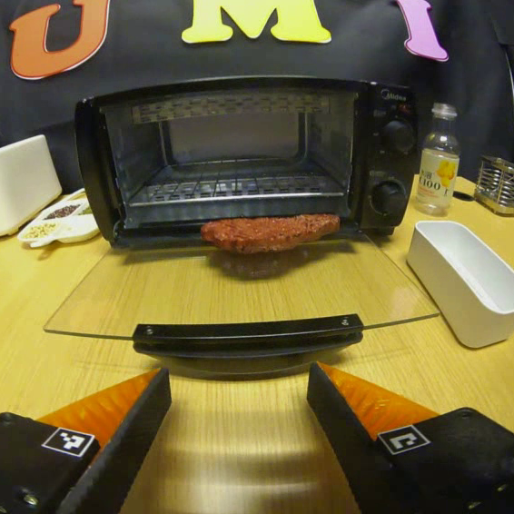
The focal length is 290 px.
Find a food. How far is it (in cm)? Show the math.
Location: (238, 234)
Edges: (203, 237), (336, 230)
Size in the image = √((336 - 203)² + (237 - 230)²) = 133 px
Physical size ≈ 12.6 cm
Depth = focal length × physical size / size in the image = 290 × 12.6 / 133 = 27.5 cm
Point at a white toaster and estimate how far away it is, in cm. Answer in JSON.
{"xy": [4, 182], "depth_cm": 33.1}
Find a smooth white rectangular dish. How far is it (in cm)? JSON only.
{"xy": [488, 284], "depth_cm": 19.0}
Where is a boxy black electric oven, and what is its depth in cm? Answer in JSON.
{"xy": [331, 164], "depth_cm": 32.4}
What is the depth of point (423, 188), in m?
0.340
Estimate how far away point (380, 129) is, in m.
0.222
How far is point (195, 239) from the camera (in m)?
0.286
